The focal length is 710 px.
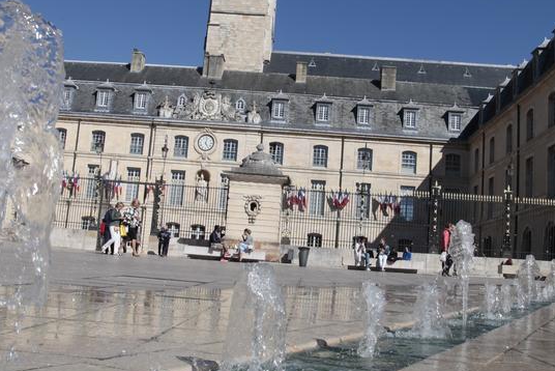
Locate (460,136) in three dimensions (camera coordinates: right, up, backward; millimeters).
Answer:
(11921, 3219, -45965)

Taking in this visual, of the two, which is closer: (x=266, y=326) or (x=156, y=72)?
(x=266, y=326)

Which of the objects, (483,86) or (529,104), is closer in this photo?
(529,104)

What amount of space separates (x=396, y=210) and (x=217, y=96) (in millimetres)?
13739

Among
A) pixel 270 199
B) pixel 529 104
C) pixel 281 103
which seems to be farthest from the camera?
pixel 281 103

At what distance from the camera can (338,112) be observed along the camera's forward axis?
1815 inches

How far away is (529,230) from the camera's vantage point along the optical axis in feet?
105

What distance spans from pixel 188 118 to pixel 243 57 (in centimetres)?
1073

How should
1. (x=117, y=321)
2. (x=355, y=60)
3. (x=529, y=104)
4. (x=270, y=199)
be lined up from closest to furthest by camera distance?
(x=117, y=321)
(x=270, y=199)
(x=529, y=104)
(x=355, y=60)

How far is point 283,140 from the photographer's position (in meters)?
45.3

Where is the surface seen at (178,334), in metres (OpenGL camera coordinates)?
(-0.61, -0.91, -4.46)

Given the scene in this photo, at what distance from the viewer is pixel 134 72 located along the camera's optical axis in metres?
49.4

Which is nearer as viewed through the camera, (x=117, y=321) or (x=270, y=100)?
(x=117, y=321)

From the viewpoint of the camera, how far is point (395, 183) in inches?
1774

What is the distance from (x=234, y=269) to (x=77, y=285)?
8517mm

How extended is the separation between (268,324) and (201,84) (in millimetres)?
45170

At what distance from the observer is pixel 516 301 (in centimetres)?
1107

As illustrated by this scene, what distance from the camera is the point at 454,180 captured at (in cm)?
4575

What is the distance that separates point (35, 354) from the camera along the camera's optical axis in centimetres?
338

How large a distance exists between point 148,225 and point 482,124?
20.7 m

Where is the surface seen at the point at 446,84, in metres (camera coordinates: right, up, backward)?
(12.14, 7.25, -50.35)

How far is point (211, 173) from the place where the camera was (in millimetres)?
44315

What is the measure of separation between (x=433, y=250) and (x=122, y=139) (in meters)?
23.3
